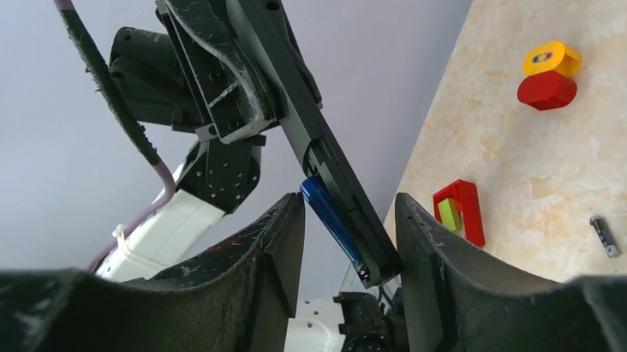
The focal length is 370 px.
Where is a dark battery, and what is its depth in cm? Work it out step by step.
Position in the image: (598, 223)
Endpoints: (594, 216), (616, 256)
Size in the image = √((616 - 594)² + (256 - 216)²) = 46 px
Physical size ≈ 4.2 cm
Depth = focal length × physical size / size in the image = 370 × 4.2 / 46 = 33.8 cm
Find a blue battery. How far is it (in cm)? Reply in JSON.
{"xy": [315, 193], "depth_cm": 14.4}
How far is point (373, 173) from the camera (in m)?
0.812
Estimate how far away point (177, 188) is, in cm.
32.8
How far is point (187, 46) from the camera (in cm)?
21.0
